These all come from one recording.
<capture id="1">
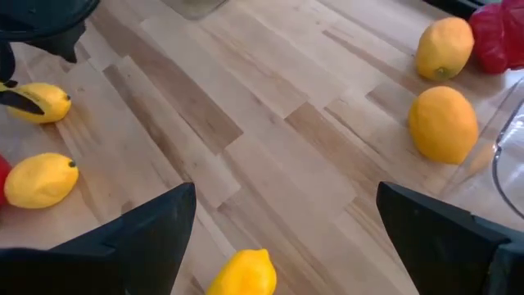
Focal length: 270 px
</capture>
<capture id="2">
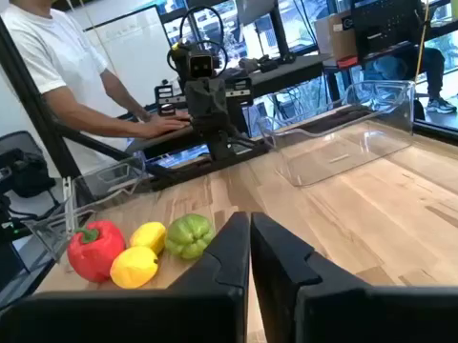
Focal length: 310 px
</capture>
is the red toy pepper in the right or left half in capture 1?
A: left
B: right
B
